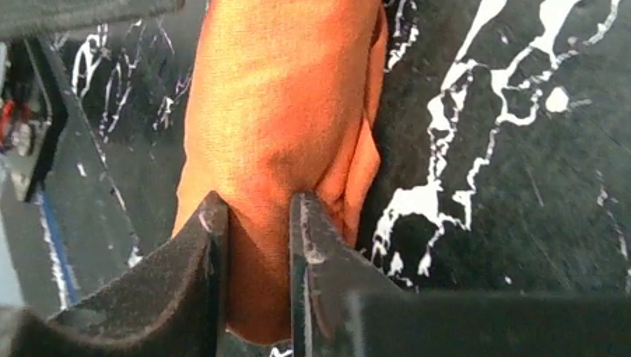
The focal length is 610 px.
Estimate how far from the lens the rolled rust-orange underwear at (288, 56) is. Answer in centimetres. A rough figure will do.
About 13 centimetres.
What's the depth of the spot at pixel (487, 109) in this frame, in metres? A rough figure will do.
About 0.13 metres.
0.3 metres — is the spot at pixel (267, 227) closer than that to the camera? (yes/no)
Yes.
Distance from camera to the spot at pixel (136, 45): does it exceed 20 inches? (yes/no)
No.
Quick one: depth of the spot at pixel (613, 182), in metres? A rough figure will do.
I'd estimate 0.11 metres.
